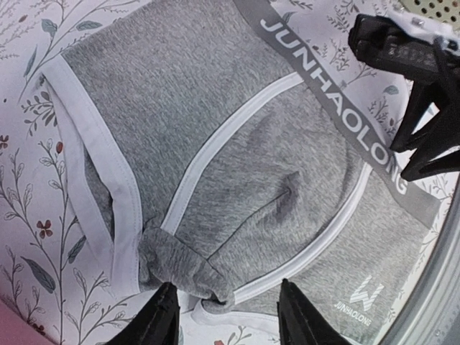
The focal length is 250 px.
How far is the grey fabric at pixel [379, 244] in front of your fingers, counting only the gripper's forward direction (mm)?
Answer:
73 mm.
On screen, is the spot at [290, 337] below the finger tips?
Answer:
Yes.
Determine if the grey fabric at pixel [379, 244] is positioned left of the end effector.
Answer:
No.
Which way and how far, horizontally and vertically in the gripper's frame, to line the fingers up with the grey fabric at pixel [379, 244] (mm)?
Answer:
132 mm to the right; 50 mm down.
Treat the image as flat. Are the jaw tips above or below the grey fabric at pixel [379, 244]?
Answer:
Below.
